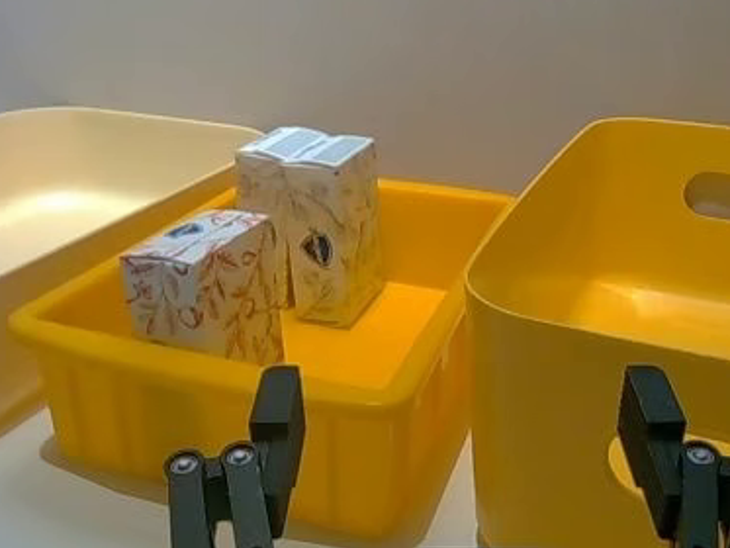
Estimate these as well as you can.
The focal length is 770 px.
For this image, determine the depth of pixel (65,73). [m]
0.651 metres

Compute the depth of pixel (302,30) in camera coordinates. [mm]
545 millimetres

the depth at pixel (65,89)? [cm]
65.7 centimetres

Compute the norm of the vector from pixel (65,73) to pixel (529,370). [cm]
54.6 centimetres

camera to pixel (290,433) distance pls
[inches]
6.3 inches

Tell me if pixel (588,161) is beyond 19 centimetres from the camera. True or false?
true

